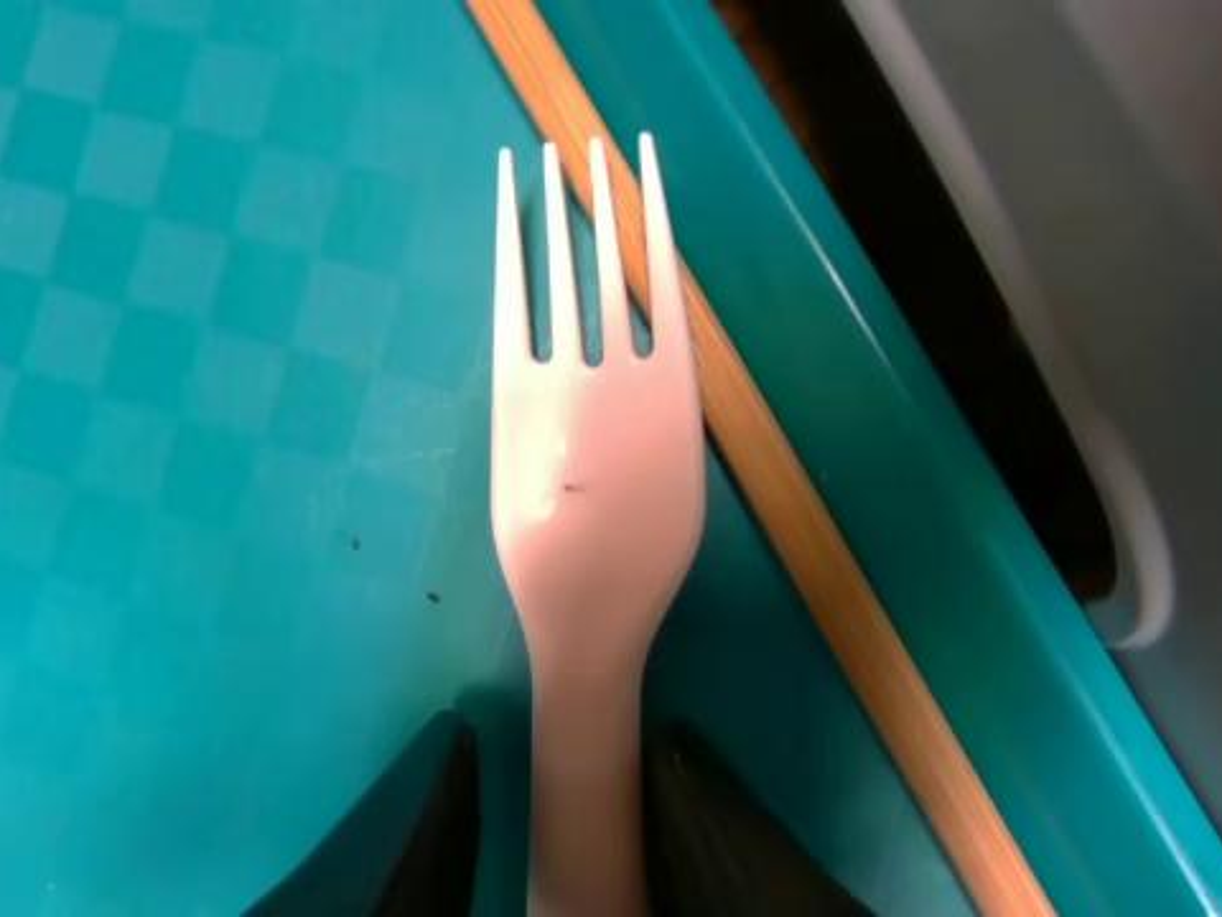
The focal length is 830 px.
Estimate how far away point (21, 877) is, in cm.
11.1
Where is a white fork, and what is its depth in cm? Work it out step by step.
Position in the image: (596, 424)
Edge pixels: (495, 524), (701, 524)
Span in the image = 701 - 495 = 206 px
True span ≈ 2.4 cm
Distance = focal length × true span / span in the image = 830 × 2.4 / 206 = 9.7 cm
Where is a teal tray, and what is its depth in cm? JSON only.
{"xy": [120, 207], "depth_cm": 11.5}
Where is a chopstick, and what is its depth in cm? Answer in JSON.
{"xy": [874, 658], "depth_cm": 9.5}
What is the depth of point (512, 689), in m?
0.10
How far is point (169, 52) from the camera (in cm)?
11.6
